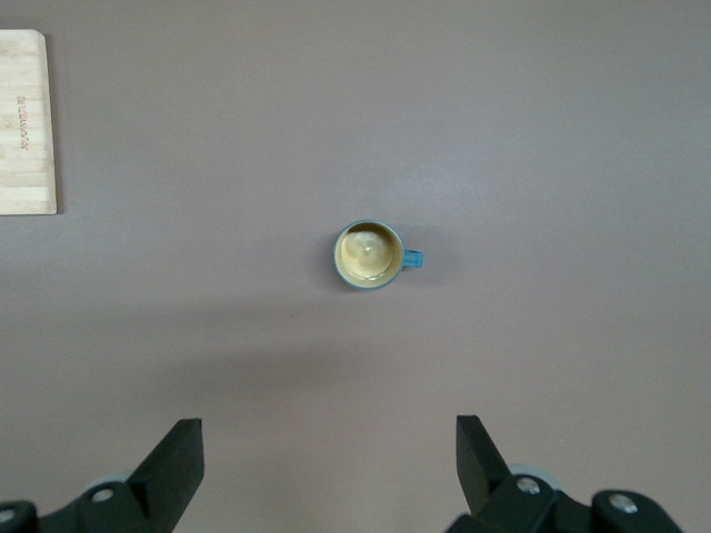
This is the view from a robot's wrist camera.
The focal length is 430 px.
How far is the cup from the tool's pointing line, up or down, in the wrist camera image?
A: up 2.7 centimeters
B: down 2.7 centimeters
A

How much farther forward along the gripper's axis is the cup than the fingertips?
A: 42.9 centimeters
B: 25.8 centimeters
A

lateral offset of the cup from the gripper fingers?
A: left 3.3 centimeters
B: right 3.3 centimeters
B

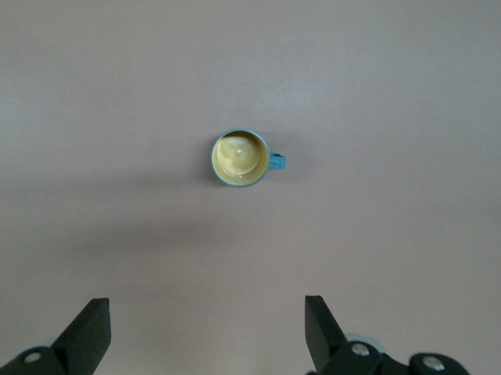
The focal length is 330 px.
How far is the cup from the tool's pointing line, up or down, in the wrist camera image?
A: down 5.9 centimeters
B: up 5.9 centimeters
B

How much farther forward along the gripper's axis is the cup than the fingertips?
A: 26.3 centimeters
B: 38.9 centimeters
B

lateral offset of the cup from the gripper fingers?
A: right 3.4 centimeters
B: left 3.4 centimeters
A

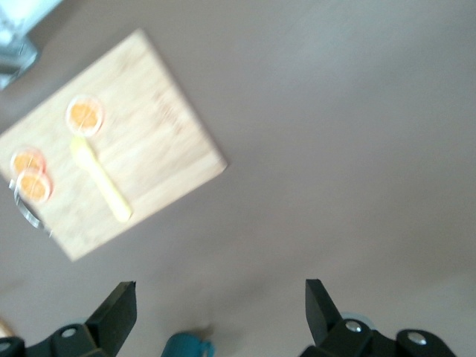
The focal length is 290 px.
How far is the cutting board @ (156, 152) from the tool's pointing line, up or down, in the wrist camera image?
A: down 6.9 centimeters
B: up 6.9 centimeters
B

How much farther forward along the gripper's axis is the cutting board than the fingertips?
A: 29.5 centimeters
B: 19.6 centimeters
A

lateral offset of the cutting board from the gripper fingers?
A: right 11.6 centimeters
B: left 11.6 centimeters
B

